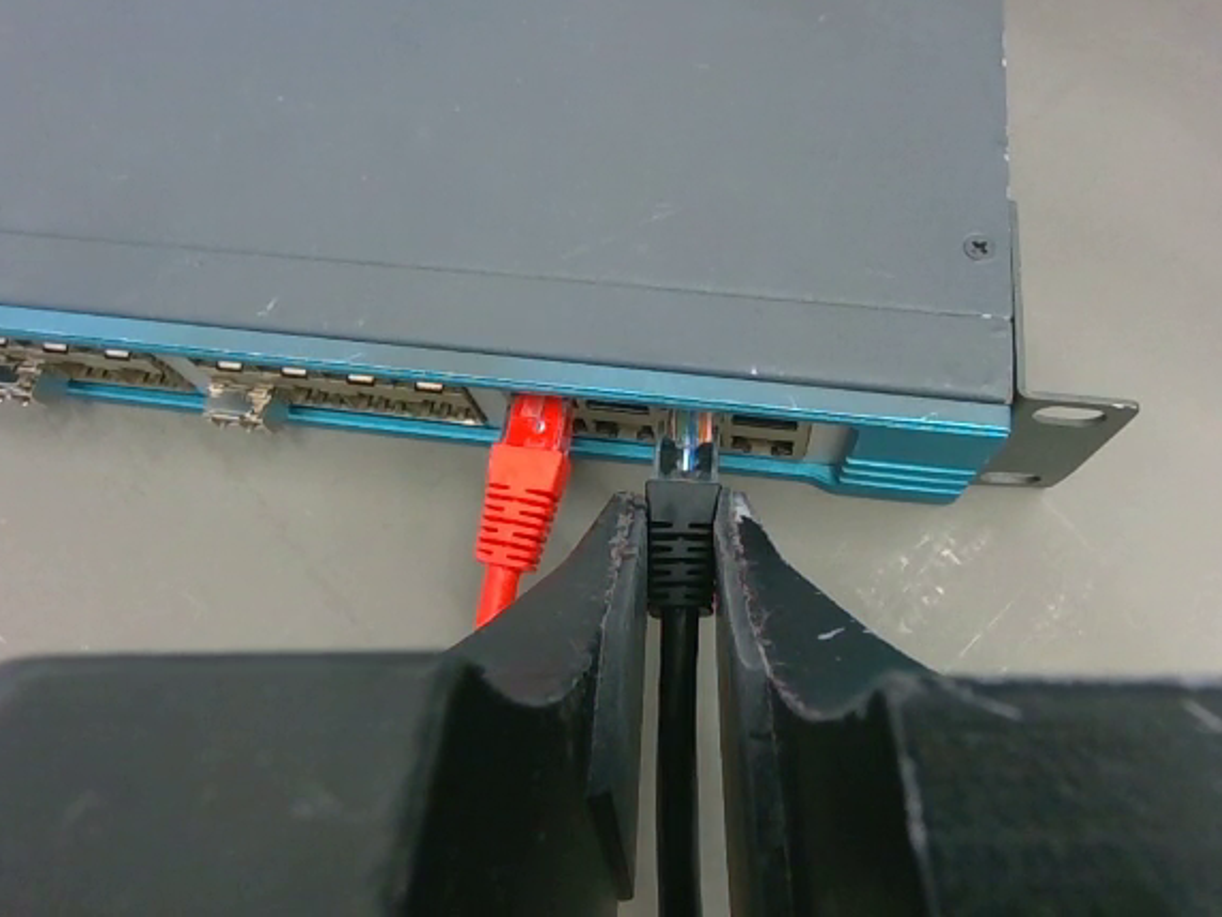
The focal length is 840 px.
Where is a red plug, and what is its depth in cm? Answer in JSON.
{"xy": [528, 462], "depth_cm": 14.9}
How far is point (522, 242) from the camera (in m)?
0.156
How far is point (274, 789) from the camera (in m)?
0.031
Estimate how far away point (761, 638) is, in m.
0.084
